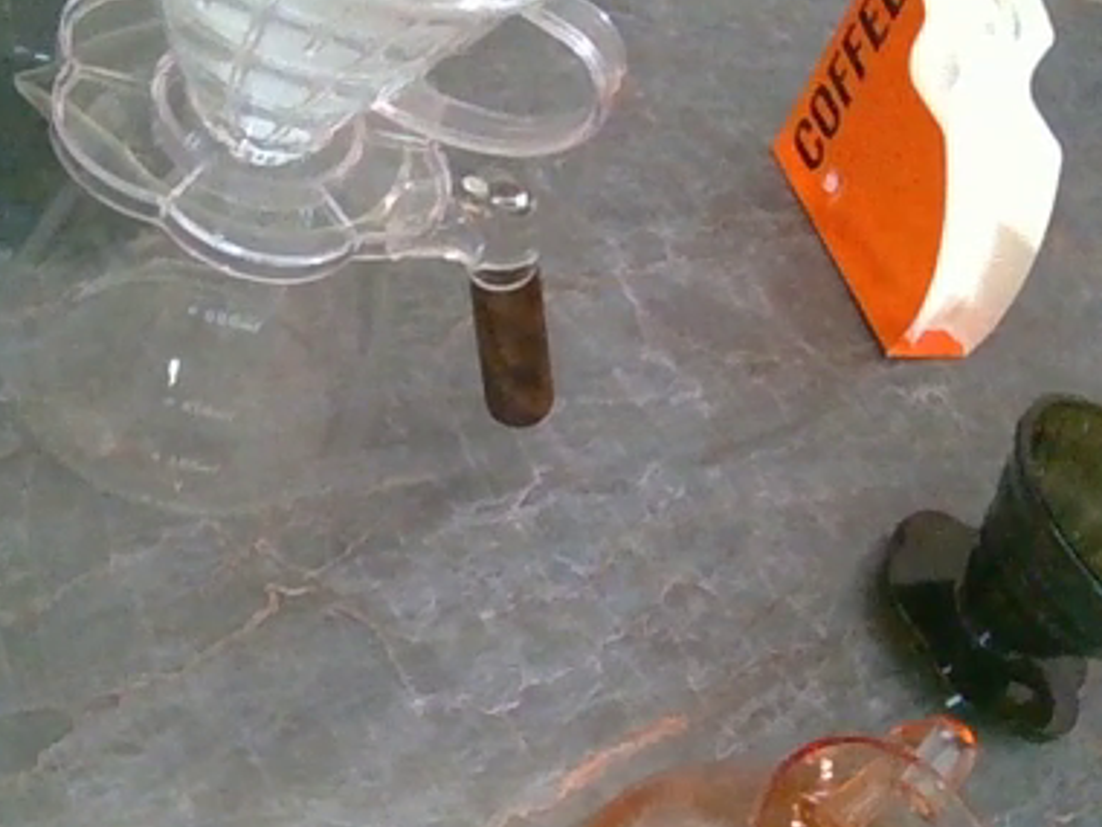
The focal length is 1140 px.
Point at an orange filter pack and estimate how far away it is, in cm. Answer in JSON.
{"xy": [917, 149], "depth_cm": 46.5}
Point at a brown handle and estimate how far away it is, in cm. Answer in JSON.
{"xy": [511, 320], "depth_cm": 32.8}
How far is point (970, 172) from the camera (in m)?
0.454
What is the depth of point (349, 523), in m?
0.359
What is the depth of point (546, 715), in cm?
35.3
